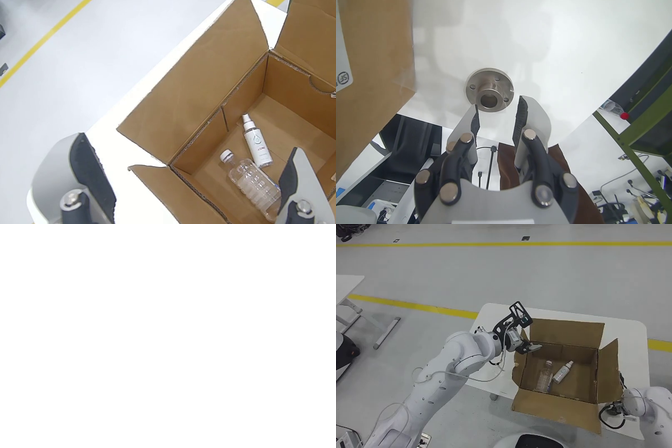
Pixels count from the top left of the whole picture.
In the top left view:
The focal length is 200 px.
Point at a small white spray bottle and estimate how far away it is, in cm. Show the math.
Pixel: (256, 142)
Edges: (244, 113), (265, 166)
Span in pixels = sqrt((265 - 244)^2 + (166 - 113)^2) = 57 px
True span: about 13.7 cm
Distance = focal length * true span / span in pixels = 200 * 13.7 / 57 = 48.1 cm
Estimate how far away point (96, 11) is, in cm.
177.6
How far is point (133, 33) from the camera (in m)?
1.59
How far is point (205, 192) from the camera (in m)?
0.45
